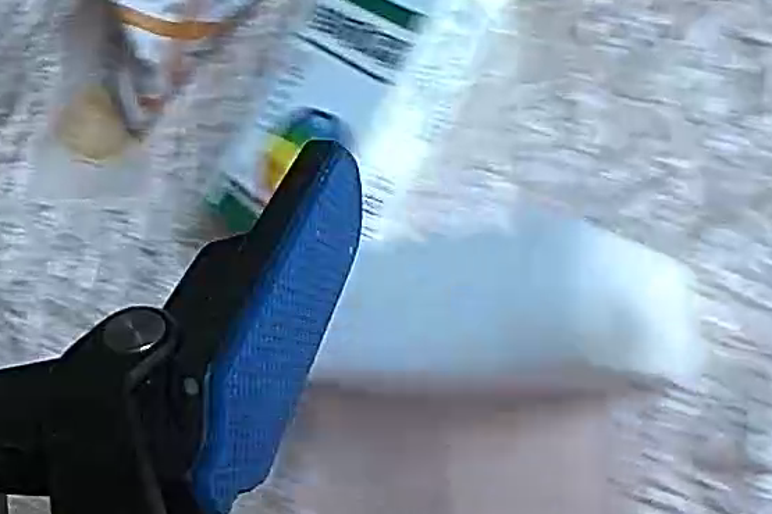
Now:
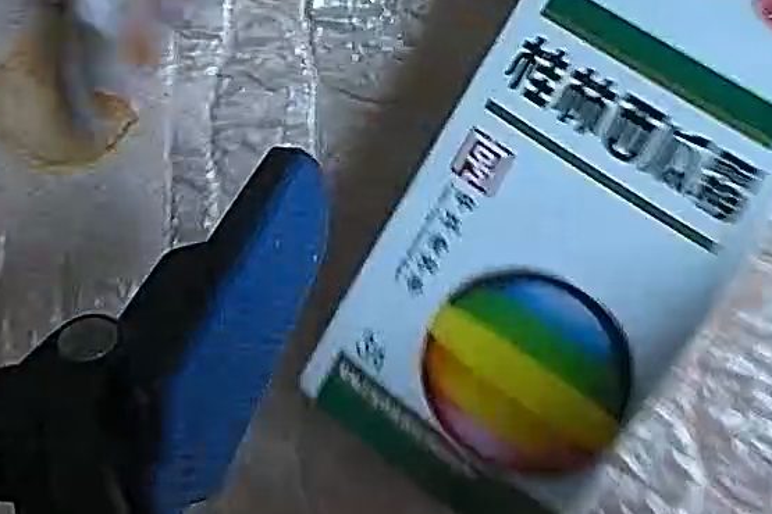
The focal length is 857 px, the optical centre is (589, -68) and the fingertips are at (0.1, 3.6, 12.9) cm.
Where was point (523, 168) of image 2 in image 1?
[313, 62]
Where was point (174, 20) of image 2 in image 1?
[196, 55]
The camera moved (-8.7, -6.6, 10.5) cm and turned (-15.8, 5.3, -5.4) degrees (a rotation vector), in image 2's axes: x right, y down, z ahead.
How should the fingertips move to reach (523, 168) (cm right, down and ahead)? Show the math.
Same point in image 1: (313, 62)
Lens distortion: small
Corrected for the turn = (313, 62) rotated by (15.8, -5.3, 5.4) degrees = (222, -207)
Disparity in y = -207 - 168 = -375 px
Pixels from centre = -207 - (-68) = -139 px
Depth = (focal length * move down - pixels from centre * move ahead) / disparity = (857 * (-6.6) - (-139) * 10.5) / (-375) = (-5656.2 - (-1459.5)) / (-375) = -4196.7 / (-375) = 11.2 cm
Right of the camera = (x - centre x) * depth / focal length = (523 - 589) * 11.2 / 857 = -0.9 cm
Down from the camera = (y - centre y) * depth / focal length = (168 - (-68)) * 11.2 / 857 = 3.1 cm
From the fingertips = (right, down, depth) - fingertips = (-0.9, 3.1, 11.2) - (0.1, 3.6, 12.9) = (-1.0, -0.5, -1.7) cm
Between the fingers? yes
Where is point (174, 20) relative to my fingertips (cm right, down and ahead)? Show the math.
Same point in image 1: (196, 55)
Lens distortion: large, but it has little effect on this depth
Corrected for the turn = (196, 55) rotated by (15.8, -5.3, 5.4) degrees = (94, -226)
Disparity in y = -226 - 20 = -246 px
Pixels from centre = -226 - (-68) = -158 px
Depth = (focal length * move down - pixels from centre * move ahead) / disparity = (857 * (-6.6) - (-158) * 10.5) / (-246) = (-5656.2 - (-1659)) / (-246) = -3997.2 / (-246) = 16.2 cm
Right of the camera ~ -8.5 cm
Down from the camera ~ 1.8 cm
From the fingertips = (right, down, depth) - fingertips = (-8.5, 1.8, 16.2) - (0.1, 3.6, 12.9) = (-8.6, -1.8, 3.3) cm
Between the fingers? no
